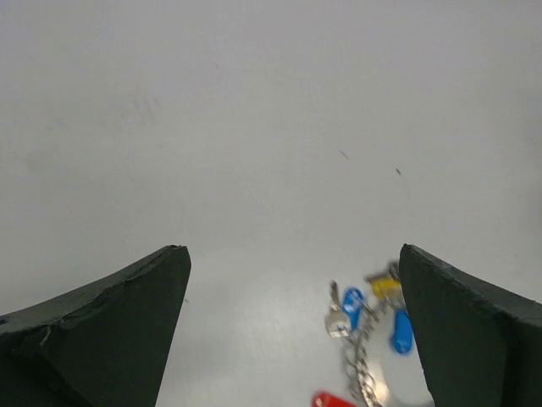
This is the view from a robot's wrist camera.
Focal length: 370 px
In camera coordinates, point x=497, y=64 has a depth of 21.0 inches.
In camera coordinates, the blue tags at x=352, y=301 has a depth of 15.0 inches.
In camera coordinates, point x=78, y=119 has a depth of 15.0 inches.
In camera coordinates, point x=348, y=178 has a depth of 16.7 inches.
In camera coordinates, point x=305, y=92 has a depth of 17.6 inches.
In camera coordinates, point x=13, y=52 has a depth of 15.3 inches.
